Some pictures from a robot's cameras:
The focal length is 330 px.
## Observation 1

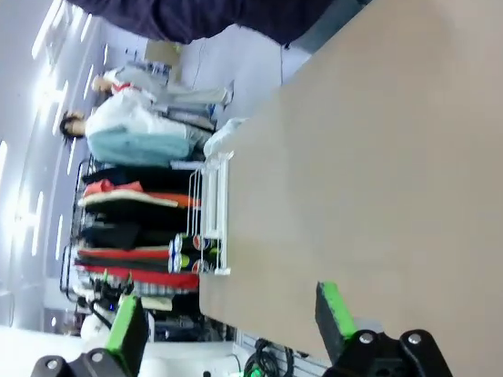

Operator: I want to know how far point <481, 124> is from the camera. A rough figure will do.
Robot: 352 millimetres
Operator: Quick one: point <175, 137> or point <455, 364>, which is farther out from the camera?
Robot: point <175, 137>
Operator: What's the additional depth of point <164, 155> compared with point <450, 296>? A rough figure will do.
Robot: 1381 millimetres
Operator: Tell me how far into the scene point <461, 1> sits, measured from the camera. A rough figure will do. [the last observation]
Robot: 363 millimetres
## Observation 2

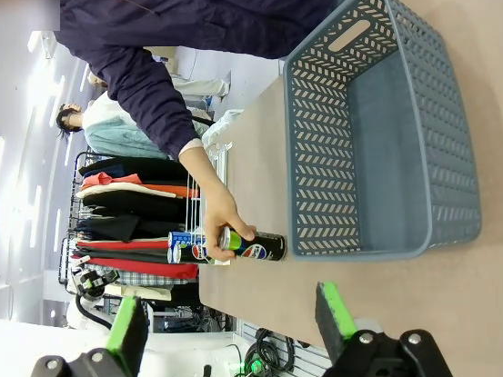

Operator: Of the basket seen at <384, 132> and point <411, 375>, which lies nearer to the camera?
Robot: point <411, 375>
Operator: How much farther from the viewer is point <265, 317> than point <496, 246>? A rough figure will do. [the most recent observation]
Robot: 485 millimetres
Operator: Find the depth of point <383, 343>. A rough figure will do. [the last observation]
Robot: 97 millimetres
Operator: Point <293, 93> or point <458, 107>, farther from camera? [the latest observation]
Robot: point <293, 93>
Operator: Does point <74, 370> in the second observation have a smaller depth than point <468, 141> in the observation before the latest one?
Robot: yes
